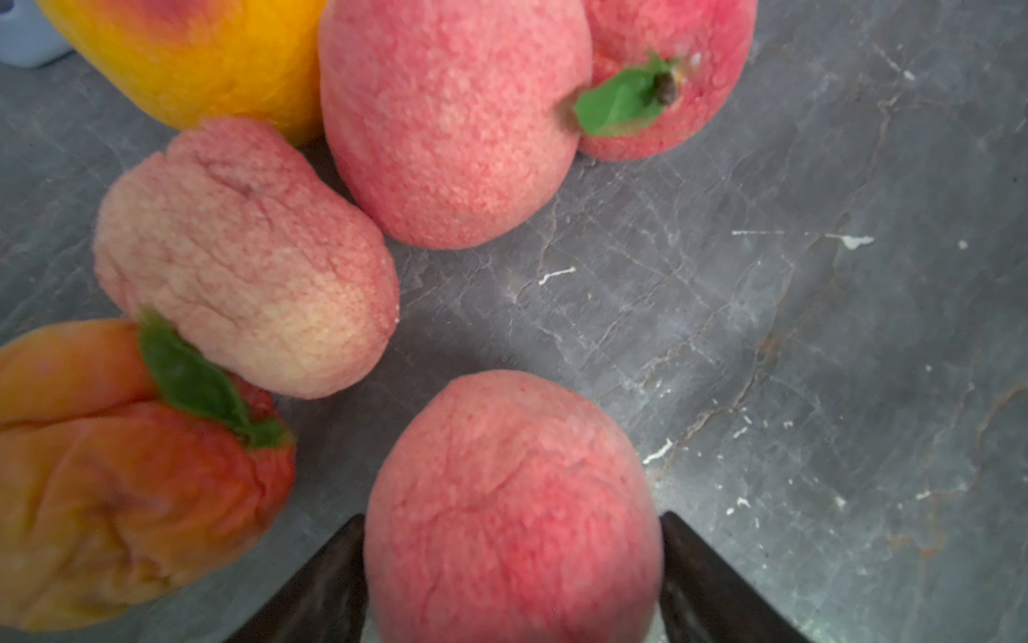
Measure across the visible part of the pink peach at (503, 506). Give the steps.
Physical span ~ 5.9 cm
Opposite edges: (368, 506), (653, 506)
Span in the image = 653 - 368 = 285 px
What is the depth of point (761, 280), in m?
0.150
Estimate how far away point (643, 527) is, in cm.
7.1
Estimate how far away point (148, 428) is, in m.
0.073
